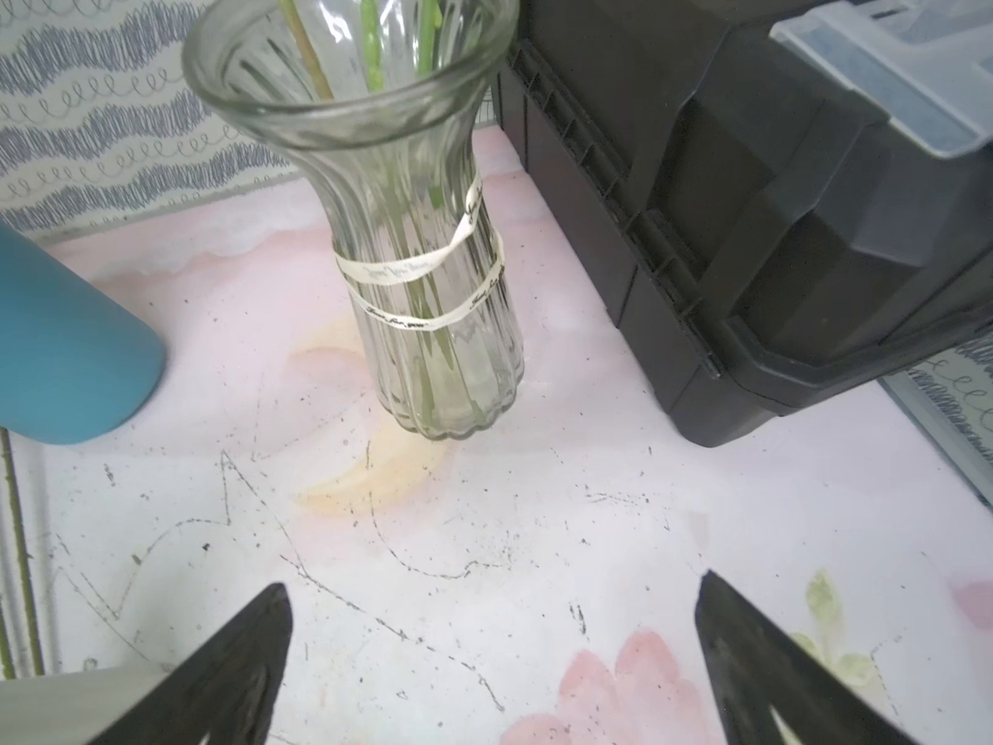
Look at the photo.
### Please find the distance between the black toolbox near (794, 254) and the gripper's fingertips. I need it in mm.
approximately 149 mm

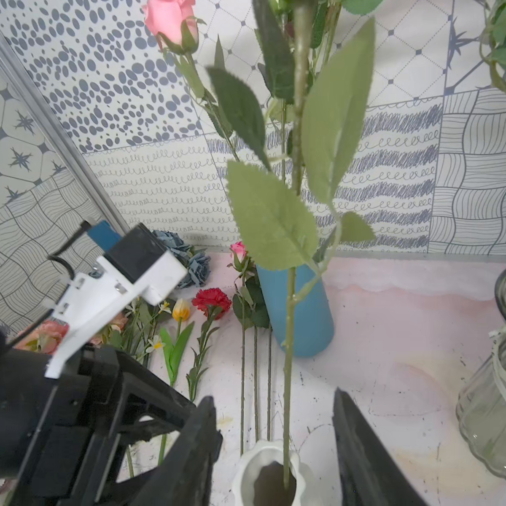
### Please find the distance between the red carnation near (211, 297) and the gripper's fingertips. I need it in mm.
approximately 442 mm

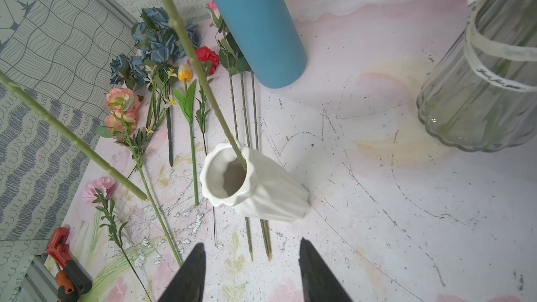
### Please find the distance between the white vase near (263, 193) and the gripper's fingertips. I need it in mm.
approximately 83 mm

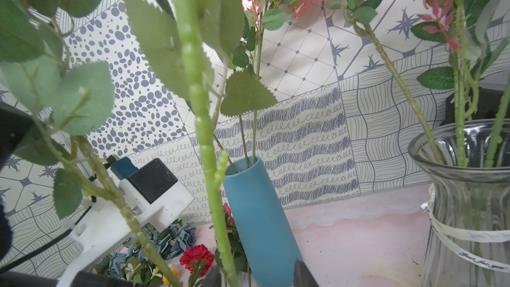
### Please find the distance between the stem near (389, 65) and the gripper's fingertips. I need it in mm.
approximately 251 mm

